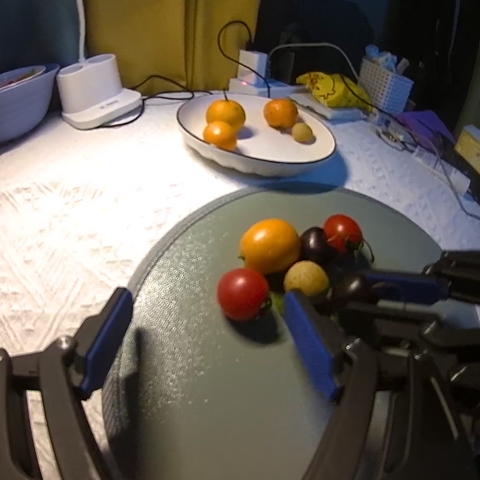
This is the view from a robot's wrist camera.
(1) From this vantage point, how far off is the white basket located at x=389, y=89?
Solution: About 13.8 in.
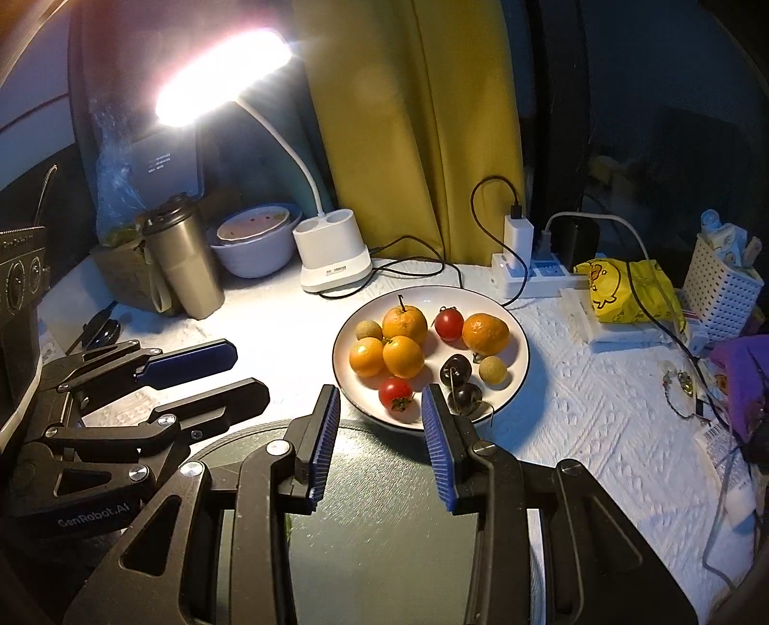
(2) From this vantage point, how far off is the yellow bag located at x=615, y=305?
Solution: About 9.1 in.
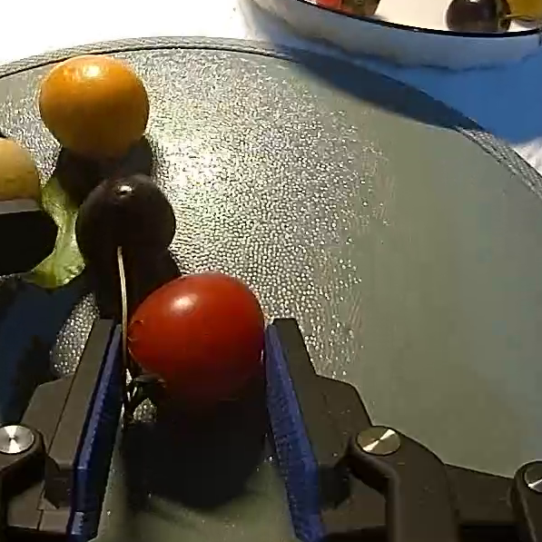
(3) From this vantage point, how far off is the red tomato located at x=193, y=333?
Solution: About 4.4 in.
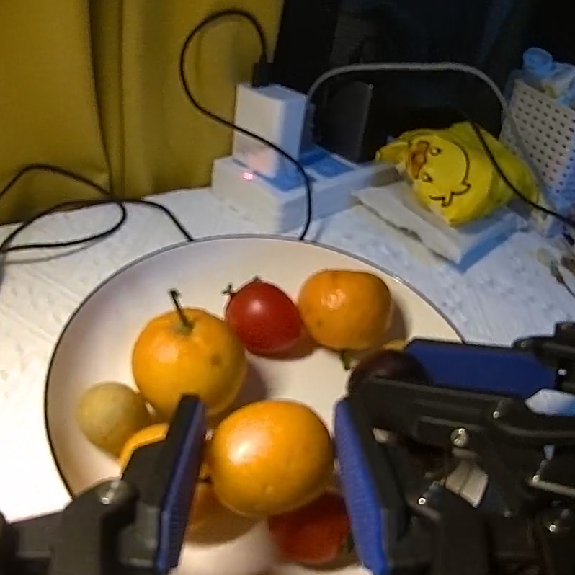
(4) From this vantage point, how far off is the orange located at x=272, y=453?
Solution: About 4.1 in.
